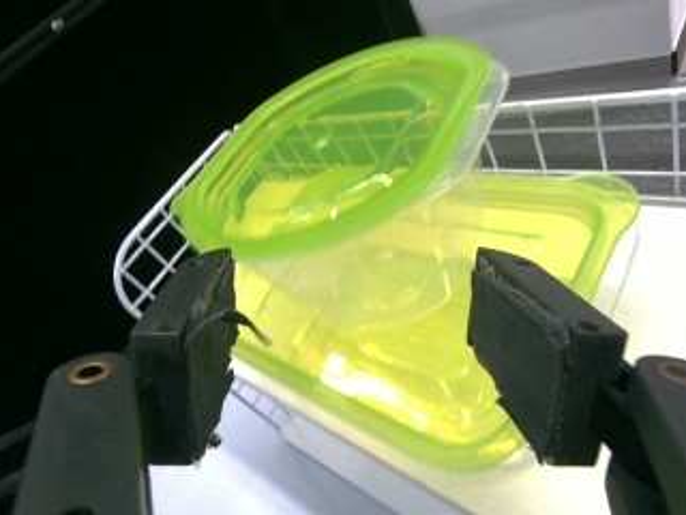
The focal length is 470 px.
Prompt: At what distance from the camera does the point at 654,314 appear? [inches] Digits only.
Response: 6.9

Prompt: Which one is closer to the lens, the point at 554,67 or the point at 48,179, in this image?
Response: point at 48,179

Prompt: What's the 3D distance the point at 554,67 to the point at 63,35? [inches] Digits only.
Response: 56.5

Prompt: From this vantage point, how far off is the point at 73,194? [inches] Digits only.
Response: 41.0

